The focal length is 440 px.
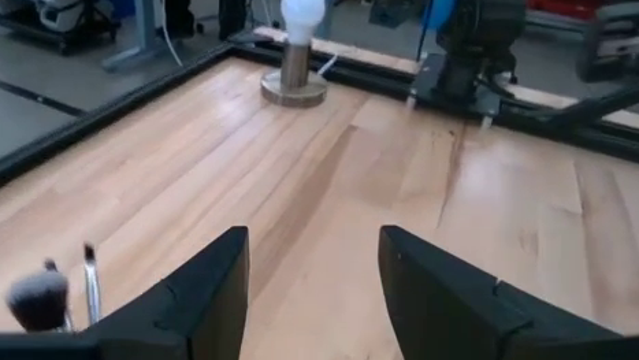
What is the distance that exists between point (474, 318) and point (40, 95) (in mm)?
2634

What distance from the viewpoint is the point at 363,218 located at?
1.434 ft

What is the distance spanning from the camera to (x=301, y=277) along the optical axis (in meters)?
0.365

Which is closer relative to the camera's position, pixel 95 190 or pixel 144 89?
pixel 95 190

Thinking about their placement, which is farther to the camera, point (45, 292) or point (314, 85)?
point (314, 85)

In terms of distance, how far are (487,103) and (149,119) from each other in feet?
1.505

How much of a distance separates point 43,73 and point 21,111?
0.470m

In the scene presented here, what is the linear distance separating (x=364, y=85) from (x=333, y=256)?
368 millimetres

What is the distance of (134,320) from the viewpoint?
60 mm

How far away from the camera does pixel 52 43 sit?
2729 mm

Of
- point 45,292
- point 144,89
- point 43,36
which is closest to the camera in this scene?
point 45,292

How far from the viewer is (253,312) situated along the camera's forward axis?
0.329m

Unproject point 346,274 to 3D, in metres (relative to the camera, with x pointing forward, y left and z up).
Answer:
(0.374, -0.022, -0.078)

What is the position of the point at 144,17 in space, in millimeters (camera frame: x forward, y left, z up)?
(2641, 1090, 1013)

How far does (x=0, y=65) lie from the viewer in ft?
7.995

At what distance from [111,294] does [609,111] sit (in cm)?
62.3

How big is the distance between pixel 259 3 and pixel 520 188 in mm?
2117

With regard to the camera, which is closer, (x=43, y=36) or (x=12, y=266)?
(x=12, y=266)

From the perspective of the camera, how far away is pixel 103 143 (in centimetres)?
48.0

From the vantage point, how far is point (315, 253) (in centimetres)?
38.8

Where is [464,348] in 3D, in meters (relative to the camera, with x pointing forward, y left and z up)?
(0.071, -0.022, -0.026)

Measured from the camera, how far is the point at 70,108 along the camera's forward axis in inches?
84.01

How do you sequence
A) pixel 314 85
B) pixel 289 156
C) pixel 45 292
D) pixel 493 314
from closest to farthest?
pixel 493 314 < pixel 45 292 < pixel 289 156 < pixel 314 85
